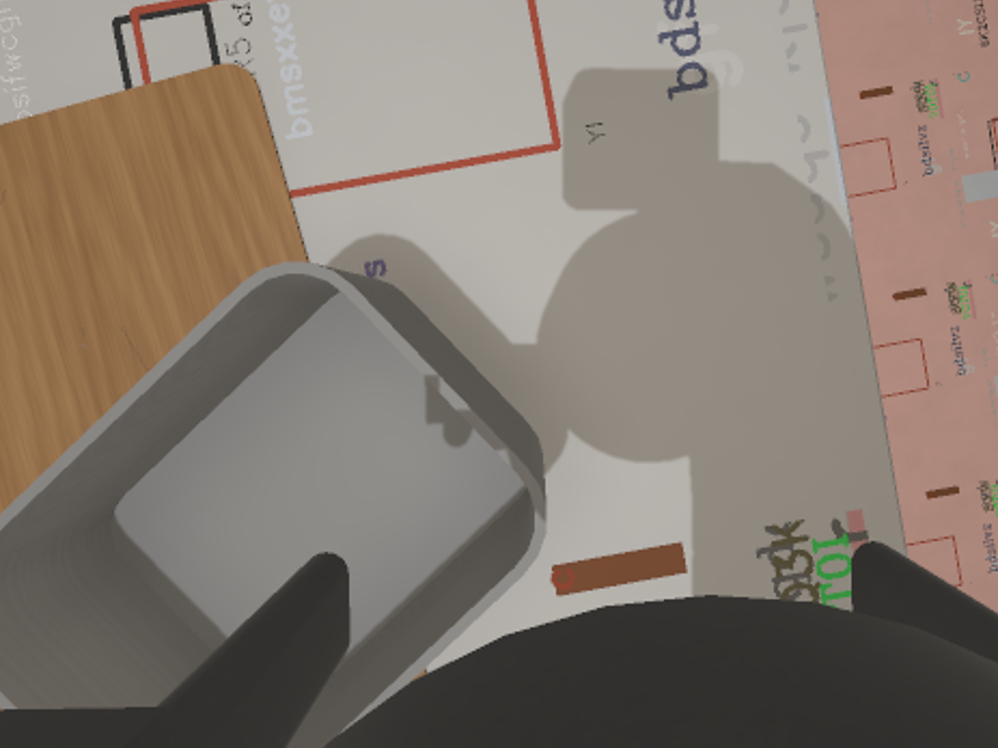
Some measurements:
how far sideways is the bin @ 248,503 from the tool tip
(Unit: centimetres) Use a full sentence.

To line the gripper up with the bin @ 248,503, it needs to move 12.4 cm left.

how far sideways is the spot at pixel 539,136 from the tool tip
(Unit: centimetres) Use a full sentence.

To line the gripper up with the spot at pixel 539,136, it needs to move 1.3 cm left.

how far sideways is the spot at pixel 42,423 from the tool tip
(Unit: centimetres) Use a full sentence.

To line the gripper up with the spot at pixel 42,423, it needs to move 20.5 cm left.

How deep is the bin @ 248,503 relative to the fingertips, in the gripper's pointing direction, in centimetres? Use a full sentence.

The axial distance from the jaws to the bin @ 248,503 is 10.2 cm.

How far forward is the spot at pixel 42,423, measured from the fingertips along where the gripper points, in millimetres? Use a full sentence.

The approach depth from the fingertips to the spot at pixel 42,423 is about 103 mm.

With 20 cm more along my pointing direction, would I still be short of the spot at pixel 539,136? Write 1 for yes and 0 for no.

0

